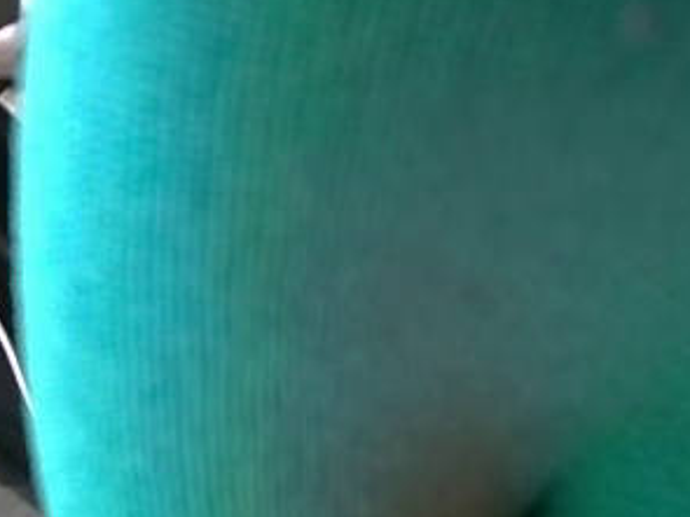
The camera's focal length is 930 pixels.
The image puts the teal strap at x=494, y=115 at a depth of 2.1 inches.
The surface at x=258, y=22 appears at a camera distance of 1.8 inches.
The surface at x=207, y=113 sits 1.9 inches from the camera.
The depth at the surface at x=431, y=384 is 2.3 inches.
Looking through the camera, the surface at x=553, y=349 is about 2.4 inches away.
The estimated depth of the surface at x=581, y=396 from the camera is 2.5 inches.
